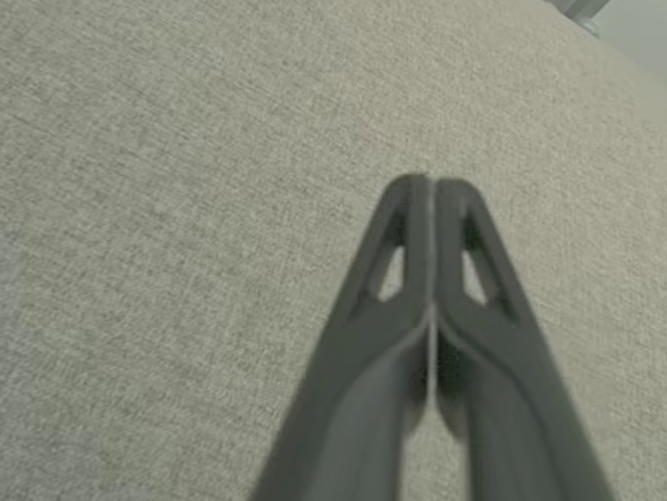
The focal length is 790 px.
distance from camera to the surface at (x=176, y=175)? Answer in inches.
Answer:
Around 8.5 inches.
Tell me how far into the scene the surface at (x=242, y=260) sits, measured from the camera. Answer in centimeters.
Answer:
It's about 21.3 centimeters away.
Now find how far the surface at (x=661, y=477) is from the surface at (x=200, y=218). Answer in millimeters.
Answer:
Around 165 millimeters.
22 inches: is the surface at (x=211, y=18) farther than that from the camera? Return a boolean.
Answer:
False
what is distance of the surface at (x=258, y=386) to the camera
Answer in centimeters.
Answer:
Looks like 19.8 centimeters.
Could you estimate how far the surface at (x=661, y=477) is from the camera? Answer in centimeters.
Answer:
Looks like 24.8 centimeters.
